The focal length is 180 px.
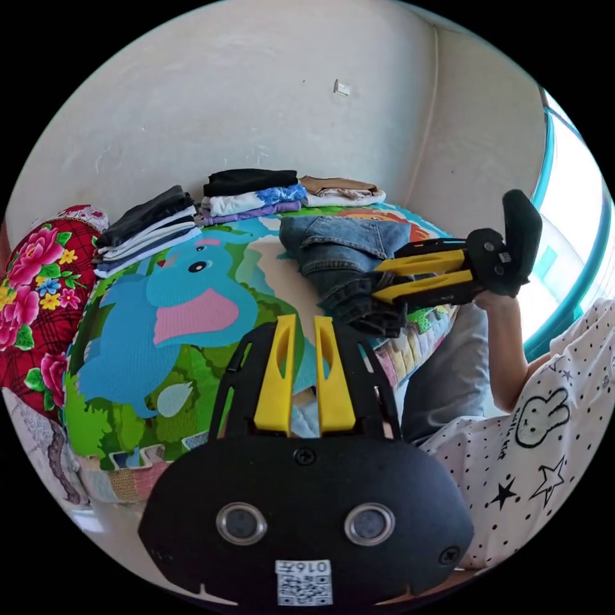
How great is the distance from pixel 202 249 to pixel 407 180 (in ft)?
5.821

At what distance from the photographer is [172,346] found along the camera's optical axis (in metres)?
0.241

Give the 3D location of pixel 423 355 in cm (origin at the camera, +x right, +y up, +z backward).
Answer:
(23.5, -8.7, -32.4)

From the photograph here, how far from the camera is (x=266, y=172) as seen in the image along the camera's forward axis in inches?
24.53

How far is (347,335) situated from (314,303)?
22.0 cm

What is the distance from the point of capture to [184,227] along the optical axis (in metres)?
0.428

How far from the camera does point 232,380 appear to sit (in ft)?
0.247

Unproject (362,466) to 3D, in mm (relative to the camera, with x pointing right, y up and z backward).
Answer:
(16, -46, -41)

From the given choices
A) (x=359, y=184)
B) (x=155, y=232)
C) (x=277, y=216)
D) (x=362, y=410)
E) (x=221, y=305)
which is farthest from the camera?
(x=359, y=184)

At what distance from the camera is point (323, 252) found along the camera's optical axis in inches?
11.81

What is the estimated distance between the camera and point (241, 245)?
1.501 feet

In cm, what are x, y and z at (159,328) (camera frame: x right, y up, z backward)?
(-27.2, -2.8, -26.1)

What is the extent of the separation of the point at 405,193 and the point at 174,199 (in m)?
1.837

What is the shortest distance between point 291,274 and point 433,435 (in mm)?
498

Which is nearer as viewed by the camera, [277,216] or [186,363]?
[186,363]

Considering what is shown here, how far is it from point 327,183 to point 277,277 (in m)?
0.675

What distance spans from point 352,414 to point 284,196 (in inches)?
27.12

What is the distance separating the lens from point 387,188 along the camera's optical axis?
1229 millimetres

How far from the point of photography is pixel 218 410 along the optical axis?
6.3 cm

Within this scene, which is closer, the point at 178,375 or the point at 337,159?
the point at 178,375

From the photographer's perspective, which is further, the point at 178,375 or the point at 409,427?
the point at 409,427

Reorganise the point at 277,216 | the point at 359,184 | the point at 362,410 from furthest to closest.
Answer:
the point at 359,184, the point at 277,216, the point at 362,410

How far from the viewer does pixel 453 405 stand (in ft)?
1.103
